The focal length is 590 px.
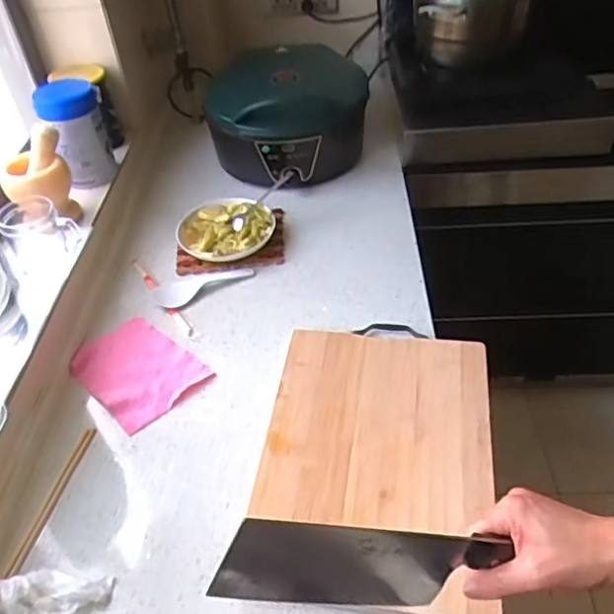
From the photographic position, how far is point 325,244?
1.058 metres

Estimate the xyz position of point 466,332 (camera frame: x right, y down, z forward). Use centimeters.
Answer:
(43.1, 6.8, 159.8)

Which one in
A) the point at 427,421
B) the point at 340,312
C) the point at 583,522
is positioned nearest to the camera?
the point at 583,522

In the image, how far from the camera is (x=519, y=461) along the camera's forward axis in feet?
5.786

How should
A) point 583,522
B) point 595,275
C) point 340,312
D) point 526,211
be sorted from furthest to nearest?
point 595,275
point 526,211
point 340,312
point 583,522

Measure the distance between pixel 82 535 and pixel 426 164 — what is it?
953 millimetres

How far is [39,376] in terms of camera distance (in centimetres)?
79.3

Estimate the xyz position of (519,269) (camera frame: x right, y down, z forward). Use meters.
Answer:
(0.529, -0.092, 1.467)

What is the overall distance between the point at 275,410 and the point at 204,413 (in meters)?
0.100

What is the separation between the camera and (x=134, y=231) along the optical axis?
1.083 m

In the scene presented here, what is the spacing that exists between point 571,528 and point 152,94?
48.23 inches

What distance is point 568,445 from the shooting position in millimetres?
1772

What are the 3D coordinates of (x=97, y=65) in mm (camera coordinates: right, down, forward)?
(-396, -456, 1115)

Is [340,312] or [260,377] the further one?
[340,312]

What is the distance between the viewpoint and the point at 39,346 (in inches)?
31.85

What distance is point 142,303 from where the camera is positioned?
0.959 m

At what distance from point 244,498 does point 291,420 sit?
0.371 feet

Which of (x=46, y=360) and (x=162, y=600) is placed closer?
(x=162, y=600)

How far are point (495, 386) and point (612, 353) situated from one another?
0.336 meters

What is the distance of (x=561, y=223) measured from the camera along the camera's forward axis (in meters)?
1.382

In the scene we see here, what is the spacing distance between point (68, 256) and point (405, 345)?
20.31 inches

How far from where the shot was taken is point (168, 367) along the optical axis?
2.797ft

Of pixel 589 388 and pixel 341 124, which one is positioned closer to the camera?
pixel 341 124
